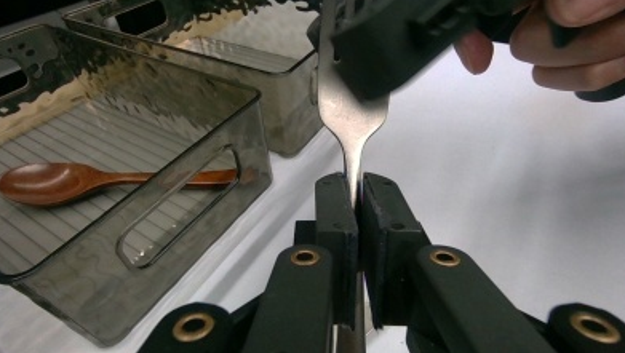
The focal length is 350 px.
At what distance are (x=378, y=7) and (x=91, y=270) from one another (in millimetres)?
159

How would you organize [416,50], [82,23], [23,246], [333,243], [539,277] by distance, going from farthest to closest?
[82,23], [23,246], [539,277], [416,50], [333,243]

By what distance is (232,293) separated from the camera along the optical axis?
206mm

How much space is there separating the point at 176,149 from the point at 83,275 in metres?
0.162

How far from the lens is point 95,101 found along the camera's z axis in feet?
1.180

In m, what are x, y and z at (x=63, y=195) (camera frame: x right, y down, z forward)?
(-0.177, 0.014, 0.250)

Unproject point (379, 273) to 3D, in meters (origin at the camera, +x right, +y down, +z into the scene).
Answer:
(0.016, 0.023, 0.081)

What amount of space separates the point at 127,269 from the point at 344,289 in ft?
0.454

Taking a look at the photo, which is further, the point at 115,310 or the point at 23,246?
the point at 23,246

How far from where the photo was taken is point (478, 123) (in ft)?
1.012

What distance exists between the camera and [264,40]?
0.417 metres

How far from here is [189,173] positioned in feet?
0.610

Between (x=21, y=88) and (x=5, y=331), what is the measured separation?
9.07 inches

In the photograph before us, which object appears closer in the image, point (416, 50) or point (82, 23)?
point (416, 50)

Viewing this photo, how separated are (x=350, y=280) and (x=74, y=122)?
35.6 centimetres

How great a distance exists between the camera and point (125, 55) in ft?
0.924

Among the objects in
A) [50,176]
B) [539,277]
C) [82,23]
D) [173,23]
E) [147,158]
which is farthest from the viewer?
[173,23]

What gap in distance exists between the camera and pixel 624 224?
22.6 centimetres

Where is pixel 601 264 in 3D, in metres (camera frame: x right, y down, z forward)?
(0.179, 0.054, 0.207)

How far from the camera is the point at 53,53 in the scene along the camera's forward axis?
1.093ft

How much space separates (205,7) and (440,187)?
1.194 ft

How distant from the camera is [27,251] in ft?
0.765

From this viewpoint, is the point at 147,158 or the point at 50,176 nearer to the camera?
the point at 50,176
